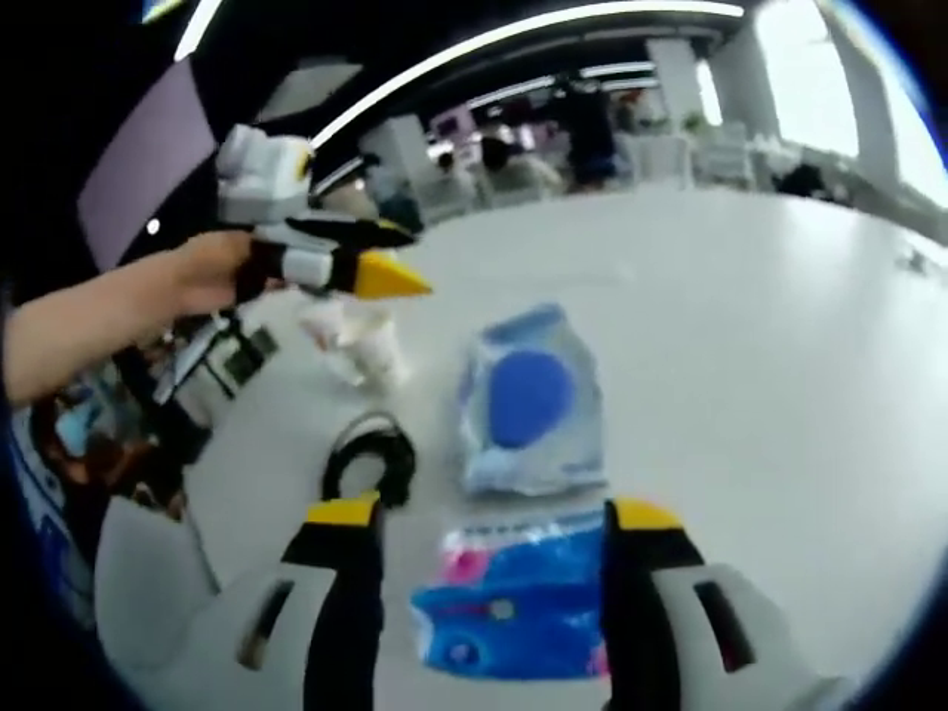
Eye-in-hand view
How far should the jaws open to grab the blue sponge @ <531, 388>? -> about 7.5 centimeters
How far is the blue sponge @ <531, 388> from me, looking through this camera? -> about 27.8 centimeters
